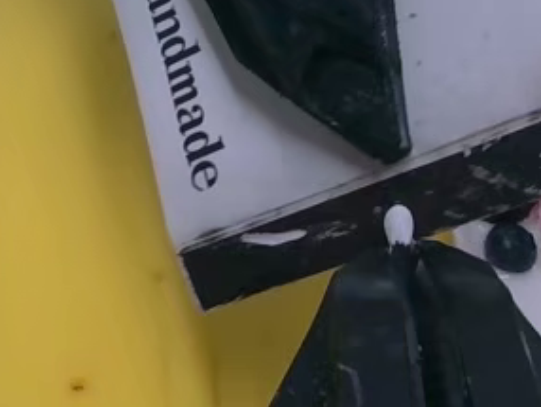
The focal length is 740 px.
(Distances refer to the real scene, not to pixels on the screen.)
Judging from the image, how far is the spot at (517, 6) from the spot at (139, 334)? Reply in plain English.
Approximately 0.110 meters.

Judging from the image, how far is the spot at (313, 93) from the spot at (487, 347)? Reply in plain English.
Approximately 0.054 meters.

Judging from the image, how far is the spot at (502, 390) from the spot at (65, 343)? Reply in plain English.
Approximately 0.122 meters.

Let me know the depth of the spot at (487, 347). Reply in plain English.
Around 0.070 meters.

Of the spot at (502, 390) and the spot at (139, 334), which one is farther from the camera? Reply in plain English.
The spot at (139, 334), I'd say.

